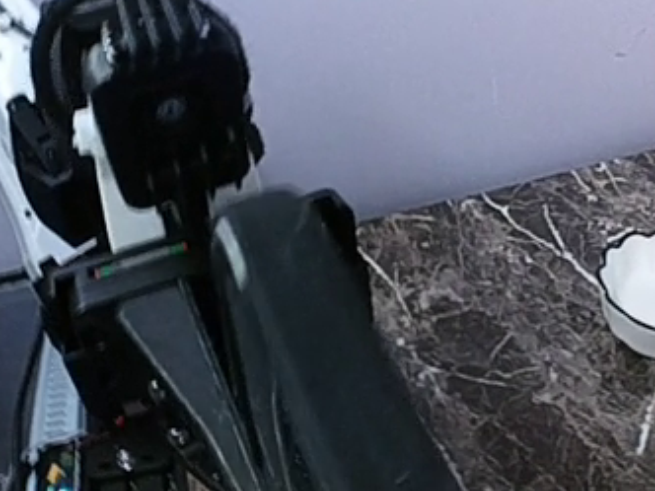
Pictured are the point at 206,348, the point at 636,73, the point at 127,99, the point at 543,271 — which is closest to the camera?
the point at 127,99

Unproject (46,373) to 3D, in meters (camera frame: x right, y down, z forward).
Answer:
(-0.257, 0.119, 0.577)

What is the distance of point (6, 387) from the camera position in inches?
22.23

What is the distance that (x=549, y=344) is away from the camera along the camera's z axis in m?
0.55

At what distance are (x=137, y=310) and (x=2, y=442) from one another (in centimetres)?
42.5

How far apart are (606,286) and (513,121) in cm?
28.8

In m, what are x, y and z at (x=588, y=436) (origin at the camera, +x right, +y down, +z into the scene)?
(0.194, 0.144, 0.466)

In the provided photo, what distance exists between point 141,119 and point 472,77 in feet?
2.05

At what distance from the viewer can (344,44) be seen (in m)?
0.66

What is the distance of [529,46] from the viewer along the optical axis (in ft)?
2.35

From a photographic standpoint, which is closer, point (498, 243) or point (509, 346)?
point (509, 346)

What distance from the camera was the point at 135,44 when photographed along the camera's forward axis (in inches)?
5.34

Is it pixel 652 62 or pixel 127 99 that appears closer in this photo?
pixel 127 99

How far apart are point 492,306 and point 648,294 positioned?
0.14 m

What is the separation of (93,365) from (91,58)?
0.11 metres

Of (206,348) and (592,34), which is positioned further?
(592,34)

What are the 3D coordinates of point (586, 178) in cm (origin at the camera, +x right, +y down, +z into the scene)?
(29.9, -7.5, 73.8)

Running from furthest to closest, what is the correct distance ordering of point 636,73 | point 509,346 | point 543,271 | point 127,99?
point 636,73, point 543,271, point 509,346, point 127,99

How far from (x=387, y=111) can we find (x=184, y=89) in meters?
0.59

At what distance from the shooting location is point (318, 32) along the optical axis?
650 mm

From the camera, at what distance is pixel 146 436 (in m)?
0.50

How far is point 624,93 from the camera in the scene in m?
0.78

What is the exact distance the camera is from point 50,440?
1.675 ft
